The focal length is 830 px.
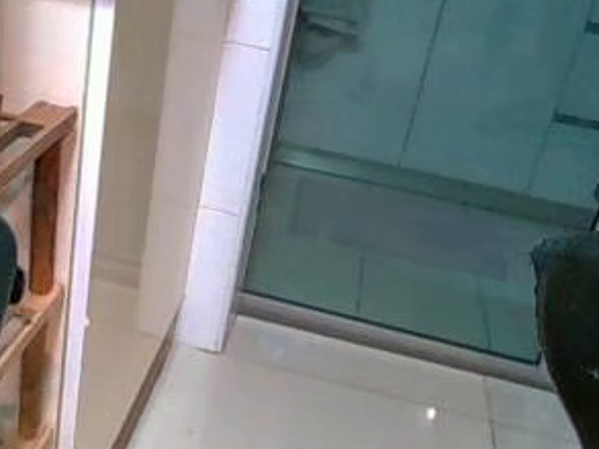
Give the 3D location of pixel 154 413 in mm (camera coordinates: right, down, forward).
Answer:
(-203, 263, 1147)

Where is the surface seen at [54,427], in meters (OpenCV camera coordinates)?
(-0.244, 0.202, 0.809)

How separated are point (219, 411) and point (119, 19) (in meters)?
0.68

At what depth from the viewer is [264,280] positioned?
1.42 m

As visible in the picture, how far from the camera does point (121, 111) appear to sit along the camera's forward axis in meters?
0.71

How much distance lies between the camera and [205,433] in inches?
44.80

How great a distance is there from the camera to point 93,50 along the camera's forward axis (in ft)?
2.11

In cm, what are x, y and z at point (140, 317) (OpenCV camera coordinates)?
(-19.2, 11.2, 98.3)

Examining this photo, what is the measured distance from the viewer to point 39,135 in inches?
23.35

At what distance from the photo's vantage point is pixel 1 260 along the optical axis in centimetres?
9.4

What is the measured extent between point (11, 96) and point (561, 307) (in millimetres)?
626

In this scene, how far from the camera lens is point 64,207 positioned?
0.69 meters

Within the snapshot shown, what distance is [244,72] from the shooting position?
3.576 feet

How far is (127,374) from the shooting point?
0.99m

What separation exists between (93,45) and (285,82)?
68.1 centimetres

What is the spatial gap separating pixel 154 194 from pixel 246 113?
25.4cm
